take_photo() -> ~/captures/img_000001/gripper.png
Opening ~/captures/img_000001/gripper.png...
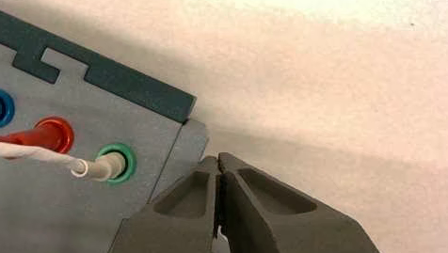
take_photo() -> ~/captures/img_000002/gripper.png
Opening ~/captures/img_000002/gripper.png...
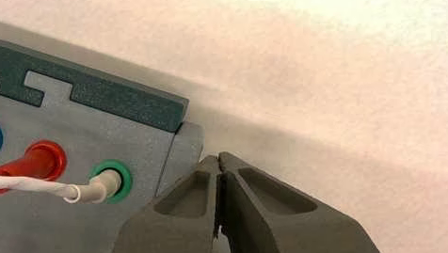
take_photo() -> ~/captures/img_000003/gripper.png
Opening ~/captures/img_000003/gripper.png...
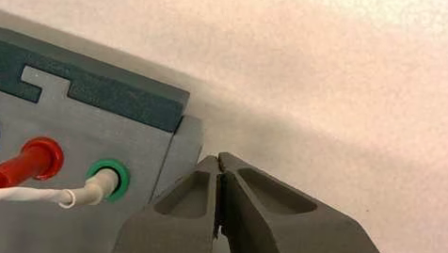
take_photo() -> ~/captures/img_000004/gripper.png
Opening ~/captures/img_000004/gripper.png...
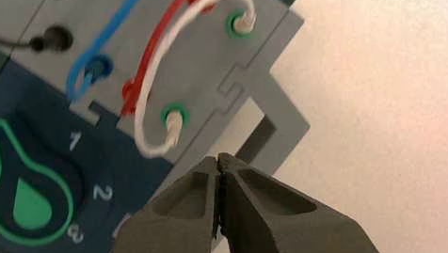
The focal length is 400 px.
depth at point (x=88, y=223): 0.21 m
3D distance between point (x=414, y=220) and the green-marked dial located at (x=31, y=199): 0.29 m
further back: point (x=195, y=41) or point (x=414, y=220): Point (x=414, y=220)
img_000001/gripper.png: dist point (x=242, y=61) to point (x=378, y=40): 0.08 m
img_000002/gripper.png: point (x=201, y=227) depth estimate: 0.08 m
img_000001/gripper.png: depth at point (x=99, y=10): 0.22 m
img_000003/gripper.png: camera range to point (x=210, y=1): 0.21 m
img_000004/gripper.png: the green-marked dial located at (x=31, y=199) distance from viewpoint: 0.20 m
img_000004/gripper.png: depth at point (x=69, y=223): 0.21 m
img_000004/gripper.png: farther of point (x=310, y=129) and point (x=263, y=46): Point (x=310, y=129)
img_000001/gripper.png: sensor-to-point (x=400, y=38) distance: 0.23 m
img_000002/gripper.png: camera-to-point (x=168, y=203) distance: 0.09 m
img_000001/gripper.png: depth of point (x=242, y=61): 0.23 m
